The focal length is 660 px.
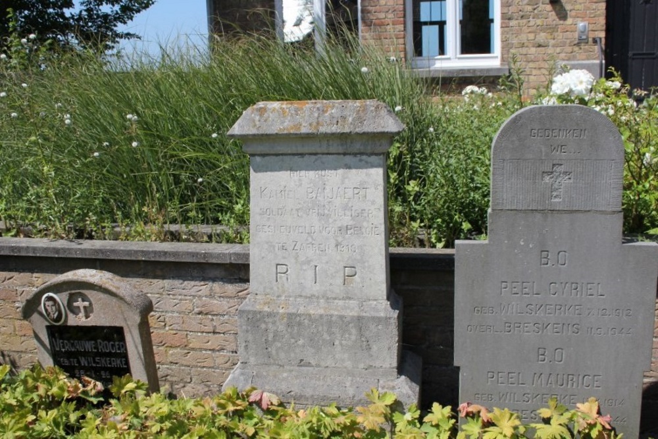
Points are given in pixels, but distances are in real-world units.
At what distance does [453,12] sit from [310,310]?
6.88 metres

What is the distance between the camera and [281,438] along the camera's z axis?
3160 mm

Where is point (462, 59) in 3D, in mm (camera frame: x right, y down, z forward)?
(1869, -2243, 9312)

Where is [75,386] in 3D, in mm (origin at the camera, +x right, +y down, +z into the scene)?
(-1428, 940, 3748)

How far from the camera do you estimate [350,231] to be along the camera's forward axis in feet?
11.4

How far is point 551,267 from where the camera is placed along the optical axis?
3195 mm

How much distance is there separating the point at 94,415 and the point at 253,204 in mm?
1467

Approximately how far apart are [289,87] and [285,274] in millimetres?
2133

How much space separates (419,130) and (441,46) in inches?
185

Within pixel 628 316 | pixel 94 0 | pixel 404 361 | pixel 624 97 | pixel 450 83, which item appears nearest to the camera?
pixel 628 316

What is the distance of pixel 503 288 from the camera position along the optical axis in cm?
326

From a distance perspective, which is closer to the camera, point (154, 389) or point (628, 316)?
point (628, 316)

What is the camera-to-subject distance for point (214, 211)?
17.1 ft

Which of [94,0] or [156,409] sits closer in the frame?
[156,409]

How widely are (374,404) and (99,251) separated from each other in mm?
2165

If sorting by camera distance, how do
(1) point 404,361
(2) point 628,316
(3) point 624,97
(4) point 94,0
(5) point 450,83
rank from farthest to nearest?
(4) point 94,0, (5) point 450,83, (3) point 624,97, (1) point 404,361, (2) point 628,316

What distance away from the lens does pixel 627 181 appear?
4340 mm

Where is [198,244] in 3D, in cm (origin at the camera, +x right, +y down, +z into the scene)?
(-86, 16, 436)

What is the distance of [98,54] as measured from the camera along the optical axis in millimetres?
6477

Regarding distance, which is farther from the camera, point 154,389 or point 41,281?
point 41,281

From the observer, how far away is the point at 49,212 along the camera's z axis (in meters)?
4.99

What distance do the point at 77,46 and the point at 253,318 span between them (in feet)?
16.8

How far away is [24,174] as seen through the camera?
18.2 ft
